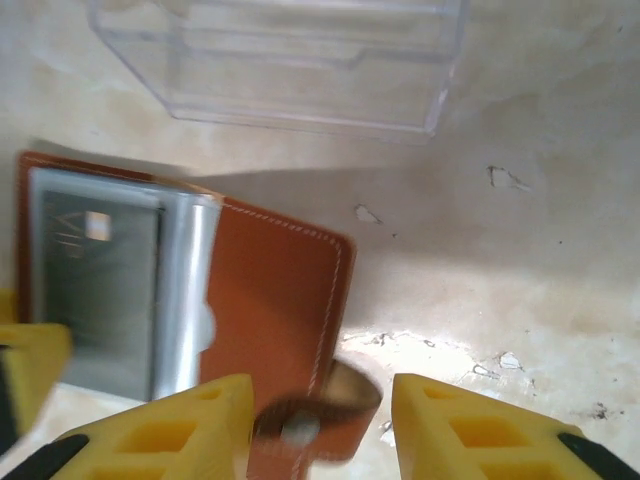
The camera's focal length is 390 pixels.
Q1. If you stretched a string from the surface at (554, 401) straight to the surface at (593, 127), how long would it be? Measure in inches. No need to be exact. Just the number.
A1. 4

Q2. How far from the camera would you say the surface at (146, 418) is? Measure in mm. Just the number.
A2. 70

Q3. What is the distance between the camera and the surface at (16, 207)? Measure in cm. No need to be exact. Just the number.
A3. 18

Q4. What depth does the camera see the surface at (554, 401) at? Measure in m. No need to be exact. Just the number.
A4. 0.16

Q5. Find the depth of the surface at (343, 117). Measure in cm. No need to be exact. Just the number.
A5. 15

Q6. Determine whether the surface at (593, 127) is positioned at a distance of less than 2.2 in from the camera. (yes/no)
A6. No.

